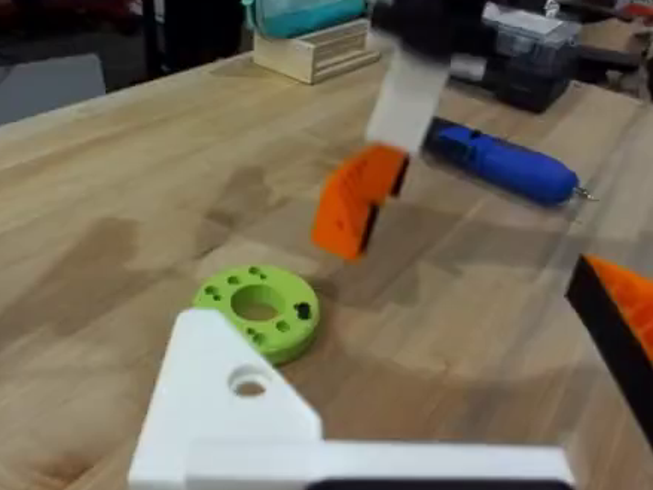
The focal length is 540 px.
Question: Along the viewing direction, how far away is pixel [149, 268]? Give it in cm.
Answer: ~42.7 cm

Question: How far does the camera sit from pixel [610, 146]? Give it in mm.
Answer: ~713 mm

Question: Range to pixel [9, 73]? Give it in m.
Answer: ~1.406 m

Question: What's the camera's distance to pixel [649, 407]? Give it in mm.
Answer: ~128 mm

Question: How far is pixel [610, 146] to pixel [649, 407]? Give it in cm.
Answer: ~67.4 cm

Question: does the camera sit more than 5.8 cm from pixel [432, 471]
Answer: Yes

